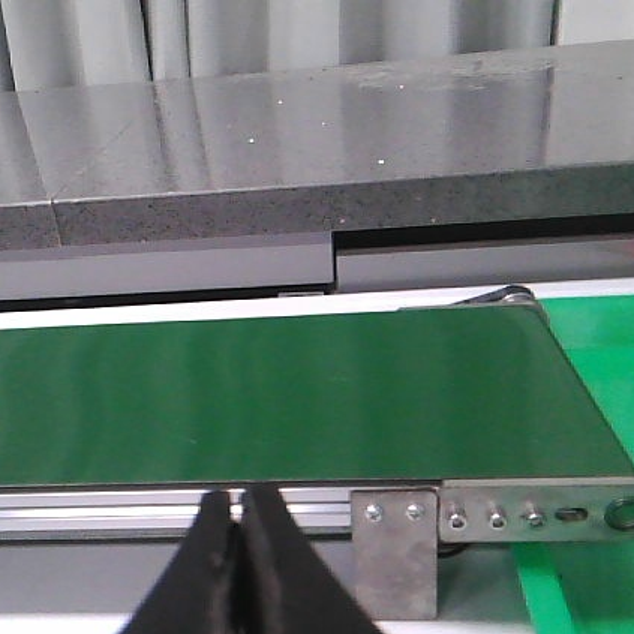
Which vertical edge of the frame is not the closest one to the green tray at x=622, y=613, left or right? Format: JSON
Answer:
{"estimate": "left"}
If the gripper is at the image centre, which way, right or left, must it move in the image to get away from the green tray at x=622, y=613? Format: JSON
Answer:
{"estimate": "left"}
